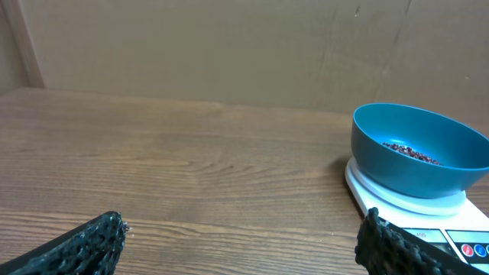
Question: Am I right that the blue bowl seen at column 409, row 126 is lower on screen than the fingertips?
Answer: No

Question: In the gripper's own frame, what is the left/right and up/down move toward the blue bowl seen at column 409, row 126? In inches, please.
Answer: 10.3 in right, then 3.3 in down

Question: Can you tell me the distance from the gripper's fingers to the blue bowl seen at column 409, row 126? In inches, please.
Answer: 15.8 in

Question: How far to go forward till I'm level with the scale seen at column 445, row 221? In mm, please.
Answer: 152 mm

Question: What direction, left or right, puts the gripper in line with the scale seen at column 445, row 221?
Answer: Right

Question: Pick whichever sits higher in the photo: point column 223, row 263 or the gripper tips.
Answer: The gripper tips

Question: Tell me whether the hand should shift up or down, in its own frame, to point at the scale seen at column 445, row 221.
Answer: Down

